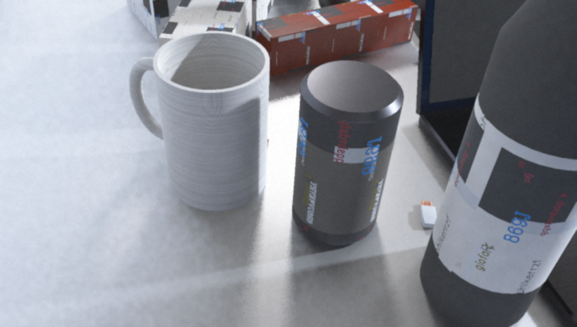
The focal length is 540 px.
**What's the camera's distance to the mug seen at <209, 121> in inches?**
around 14.4 in

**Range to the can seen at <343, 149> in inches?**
around 13.3 in

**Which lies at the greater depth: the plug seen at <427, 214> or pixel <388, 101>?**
the plug seen at <427, 214>

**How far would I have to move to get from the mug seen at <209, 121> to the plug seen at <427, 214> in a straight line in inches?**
around 7.3 in

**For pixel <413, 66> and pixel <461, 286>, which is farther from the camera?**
pixel <413, 66>

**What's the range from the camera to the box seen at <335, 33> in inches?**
around 22.5 in

